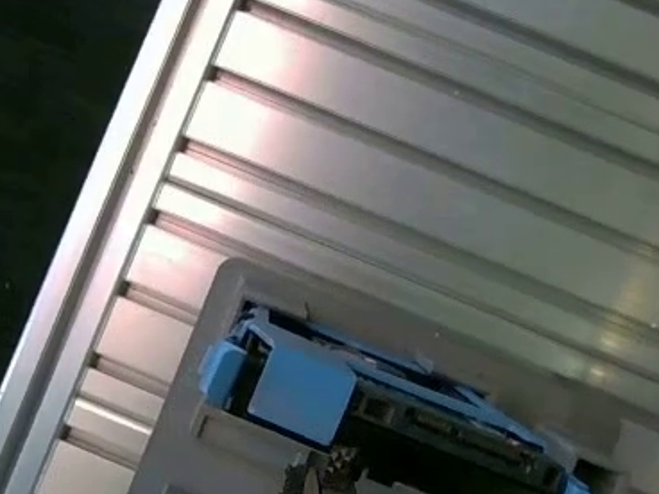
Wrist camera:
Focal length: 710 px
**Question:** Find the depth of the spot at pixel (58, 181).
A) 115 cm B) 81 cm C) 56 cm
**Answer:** A

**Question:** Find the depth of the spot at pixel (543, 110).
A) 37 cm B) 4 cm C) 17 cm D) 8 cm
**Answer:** A

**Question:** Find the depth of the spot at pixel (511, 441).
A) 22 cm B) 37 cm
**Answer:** A

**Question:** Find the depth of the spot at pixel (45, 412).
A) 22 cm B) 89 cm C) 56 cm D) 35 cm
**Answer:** D

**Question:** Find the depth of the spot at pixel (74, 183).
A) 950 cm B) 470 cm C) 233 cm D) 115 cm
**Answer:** D

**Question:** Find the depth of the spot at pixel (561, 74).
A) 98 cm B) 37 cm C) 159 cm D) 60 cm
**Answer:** B

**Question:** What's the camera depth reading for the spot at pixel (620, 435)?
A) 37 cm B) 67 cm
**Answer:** A

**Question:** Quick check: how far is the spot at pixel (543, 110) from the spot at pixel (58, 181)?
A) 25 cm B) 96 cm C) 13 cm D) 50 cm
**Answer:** B

